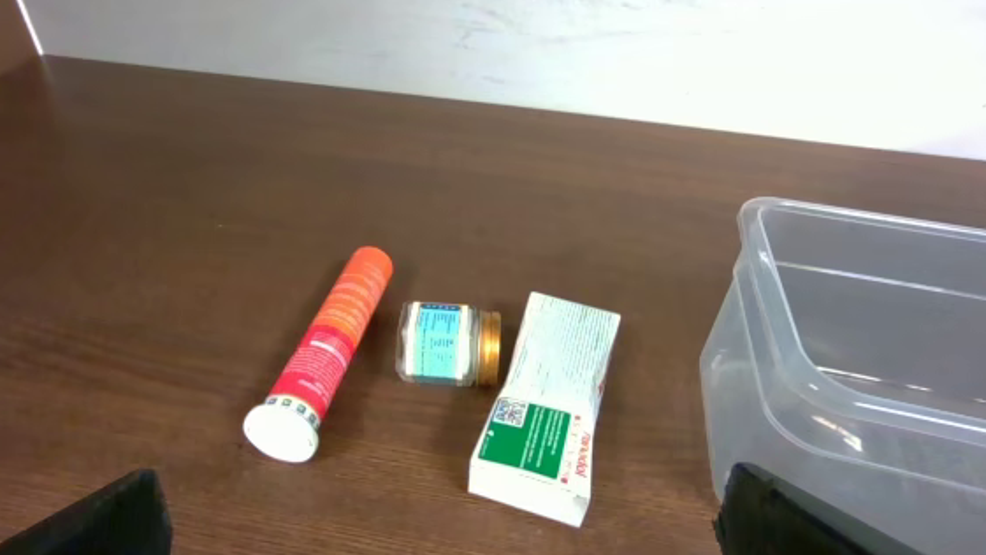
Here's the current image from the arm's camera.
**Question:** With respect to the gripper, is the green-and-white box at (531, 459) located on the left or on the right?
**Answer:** Right, that's it.

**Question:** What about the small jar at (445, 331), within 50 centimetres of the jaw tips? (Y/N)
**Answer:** Y

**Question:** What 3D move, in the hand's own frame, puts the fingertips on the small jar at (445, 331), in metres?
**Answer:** Measured from the fingertips in the gripper's own frame, the small jar at (445, 331) lies 0.002 metres to the left, 0.068 metres down and 0.176 metres forward.

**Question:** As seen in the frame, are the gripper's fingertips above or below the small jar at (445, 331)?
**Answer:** The gripper's fingertips appear below the small jar at (445, 331) in the frame.

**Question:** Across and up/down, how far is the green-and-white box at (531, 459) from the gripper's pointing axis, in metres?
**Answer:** Move the gripper 0.035 metres to the right and 0.096 metres down.

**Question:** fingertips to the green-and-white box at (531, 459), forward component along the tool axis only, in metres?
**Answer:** That'd be 0.116 metres.

